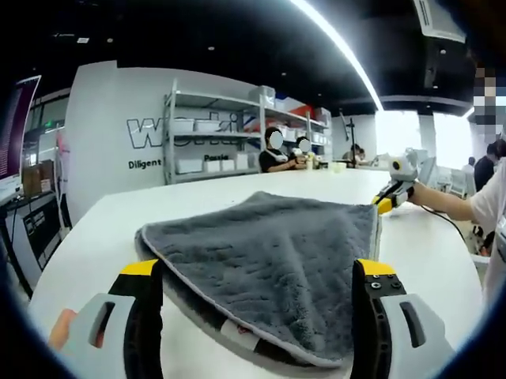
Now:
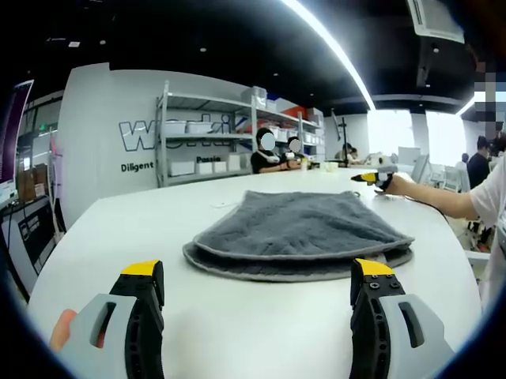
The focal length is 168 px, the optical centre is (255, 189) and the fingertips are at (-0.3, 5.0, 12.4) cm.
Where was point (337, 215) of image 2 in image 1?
[342, 218]
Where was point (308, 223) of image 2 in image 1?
[313, 225]
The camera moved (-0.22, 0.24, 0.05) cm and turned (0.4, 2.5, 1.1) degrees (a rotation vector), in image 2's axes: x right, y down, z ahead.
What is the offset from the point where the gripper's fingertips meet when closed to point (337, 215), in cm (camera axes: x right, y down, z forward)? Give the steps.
In image 1: (342, 218)
Lens distortion: too large to triangulate
Depth ≈ 26.8 cm
Right of the camera ≈ 14.3 cm
Down from the camera ≈ 4.7 cm
Offset = (right, down, depth) − fingertips = (14.3, 4.7, 26.8) − (-0.3, 5.0, 12.4) = (14.6, -0.3, 14.4) cm
Would the fingertips close on that exact spot? no
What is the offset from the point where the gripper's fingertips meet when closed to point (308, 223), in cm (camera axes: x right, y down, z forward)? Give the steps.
In image 1: (313, 225)
Lens distortion: small
Corrected for the turn = (313, 225) rotated by (-0.4, -2.5, -1.1) degrees = (306, 225)
Shift in x = 306 − 308 = -2 px, too small to triangulate
Depth ≈ 25.5 cm
Right of the camera ≈ 8.5 cm
Down from the camera ≈ 5.6 cm
Offset = (right, down, depth) − fingertips = (8.5, 5.6, 25.5) − (-0.3, 5.0, 12.4) = (8.8, 0.6, 13.1) cm
Would the fingertips close on that exact spot? no
